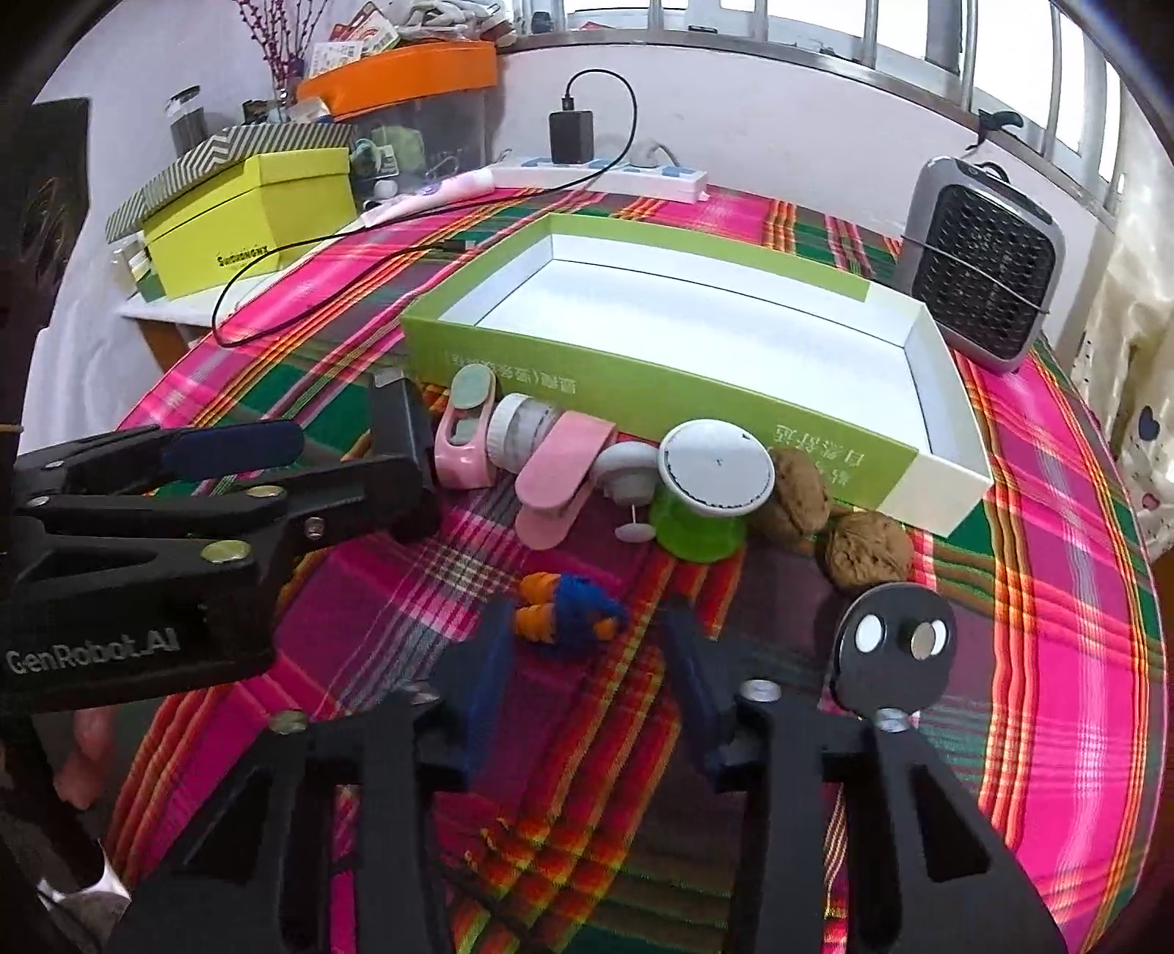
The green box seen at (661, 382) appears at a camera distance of 14.5 centimeters.
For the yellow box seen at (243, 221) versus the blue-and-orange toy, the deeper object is the yellow box.
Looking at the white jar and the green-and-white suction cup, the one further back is the white jar.
